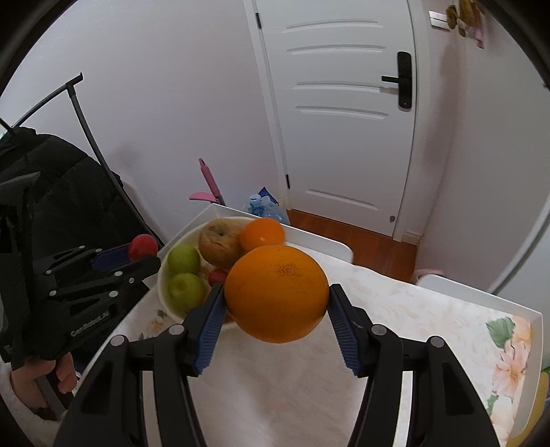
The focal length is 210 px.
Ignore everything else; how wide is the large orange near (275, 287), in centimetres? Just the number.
5.4
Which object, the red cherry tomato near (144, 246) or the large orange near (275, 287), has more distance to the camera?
red cherry tomato
